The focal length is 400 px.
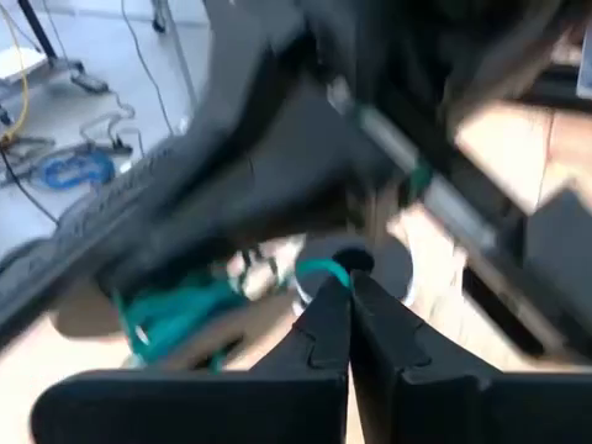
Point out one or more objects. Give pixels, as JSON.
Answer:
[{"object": "teal cord", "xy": [324, 267]}]

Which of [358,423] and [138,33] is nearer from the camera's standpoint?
[358,423]

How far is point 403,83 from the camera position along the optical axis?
0.101 meters

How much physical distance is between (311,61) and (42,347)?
0.249m

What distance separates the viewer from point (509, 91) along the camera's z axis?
0.122 metres

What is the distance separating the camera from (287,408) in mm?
34

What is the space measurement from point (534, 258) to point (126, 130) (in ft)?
7.019

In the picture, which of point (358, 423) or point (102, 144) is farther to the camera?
point (102, 144)

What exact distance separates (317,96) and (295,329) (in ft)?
0.180

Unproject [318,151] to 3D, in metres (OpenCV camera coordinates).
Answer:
(0.005, -0.017, 0.095)

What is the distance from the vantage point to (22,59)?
7.516 feet

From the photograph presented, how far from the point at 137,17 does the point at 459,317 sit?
375.1cm

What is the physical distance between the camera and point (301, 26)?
3.91 inches

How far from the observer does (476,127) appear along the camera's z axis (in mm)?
372

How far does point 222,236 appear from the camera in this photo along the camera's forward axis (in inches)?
4.14

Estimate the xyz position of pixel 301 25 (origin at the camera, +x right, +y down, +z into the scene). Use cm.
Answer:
(0.1, -4.9, 9.9)

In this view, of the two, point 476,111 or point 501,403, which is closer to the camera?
point 501,403

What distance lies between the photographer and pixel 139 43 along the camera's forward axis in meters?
2.845
